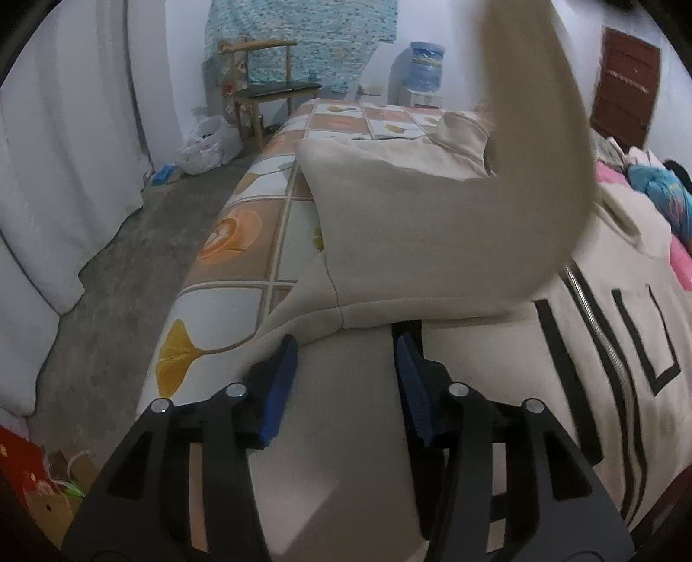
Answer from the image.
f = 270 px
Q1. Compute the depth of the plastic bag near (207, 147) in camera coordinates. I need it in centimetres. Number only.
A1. 123.0

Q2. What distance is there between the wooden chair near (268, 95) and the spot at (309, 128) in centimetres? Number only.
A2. 99.7

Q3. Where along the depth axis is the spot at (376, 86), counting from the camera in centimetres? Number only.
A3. 159.8

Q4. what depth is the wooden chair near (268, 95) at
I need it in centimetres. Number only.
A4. 103.1

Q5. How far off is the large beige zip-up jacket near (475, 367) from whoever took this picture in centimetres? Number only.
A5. 12.0

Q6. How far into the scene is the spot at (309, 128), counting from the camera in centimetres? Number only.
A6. 35.1

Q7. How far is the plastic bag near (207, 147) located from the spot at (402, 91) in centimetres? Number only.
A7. 138.7

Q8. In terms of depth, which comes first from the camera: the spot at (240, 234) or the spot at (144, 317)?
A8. spot at (240, 234)

